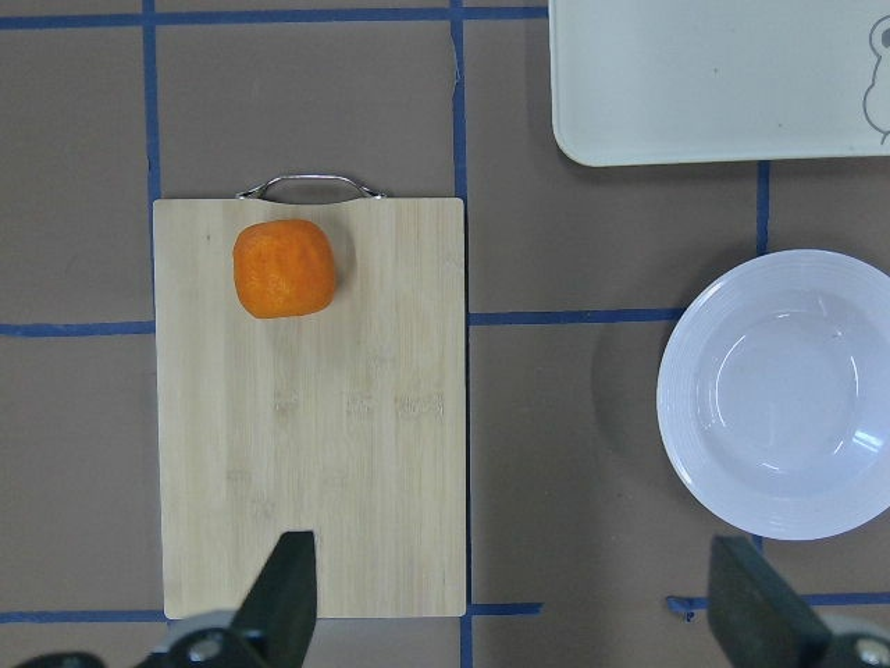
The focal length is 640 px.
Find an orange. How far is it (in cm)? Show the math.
Position in the image: (284, 269)
Endpoints: (234, 274), (334, 262)
Size in the image = √((334 - 234)² + (274 - 262)²) = 101 px
Actual size ≈ 6.8 cm
Distance from the camera = focal length × actual size / size in the image = 640 × 6.8 / 101 = 43.1 cm
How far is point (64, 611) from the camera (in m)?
0.529
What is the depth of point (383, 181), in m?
0.511
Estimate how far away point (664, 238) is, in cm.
51.6
